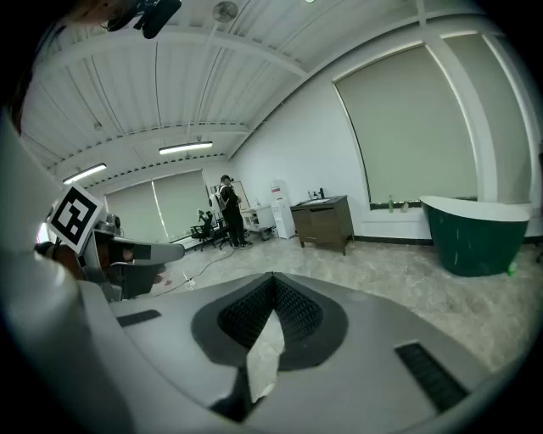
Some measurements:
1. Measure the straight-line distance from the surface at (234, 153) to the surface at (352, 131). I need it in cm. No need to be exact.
399cm or so.
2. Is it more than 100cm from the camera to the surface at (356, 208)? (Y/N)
Y.
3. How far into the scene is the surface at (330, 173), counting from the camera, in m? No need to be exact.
Its depth is about 1.92m.
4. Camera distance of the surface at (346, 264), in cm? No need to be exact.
I'd say 139cm.
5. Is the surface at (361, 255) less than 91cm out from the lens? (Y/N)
N.
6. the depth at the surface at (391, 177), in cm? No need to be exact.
The surface at (391, 177) sits about 134cm away.
